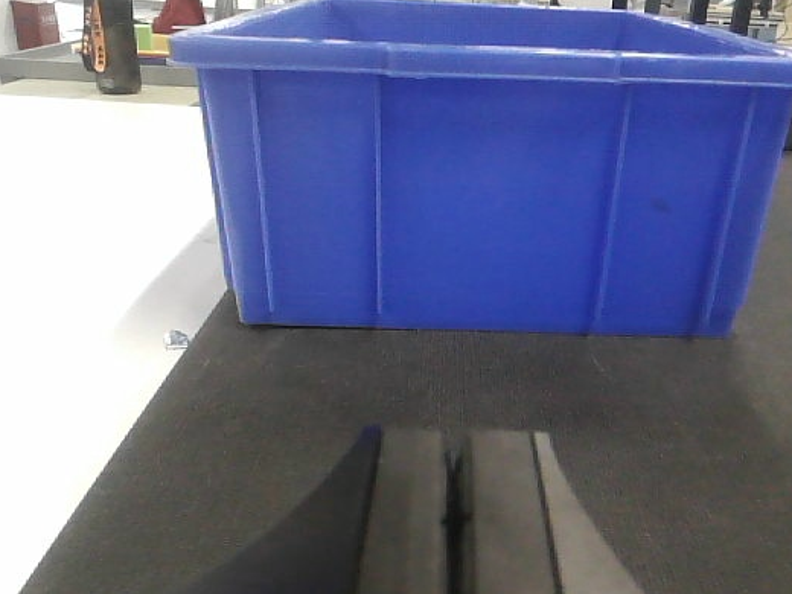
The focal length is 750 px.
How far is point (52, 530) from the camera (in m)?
0.34
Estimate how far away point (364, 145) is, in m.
0.41
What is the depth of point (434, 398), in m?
0.40
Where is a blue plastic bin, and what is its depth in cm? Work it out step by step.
Position in the image: (430, 163)
Opposite edges: (212, 159), (774, 174)
Apparent size = √((774 - 212)² + (174 - 159)²) = 562 px
True size ≈ 31.9 cm
Distance = focal length × true size / apparent size = 750 × 31.9 / 562 = 42.6 cm
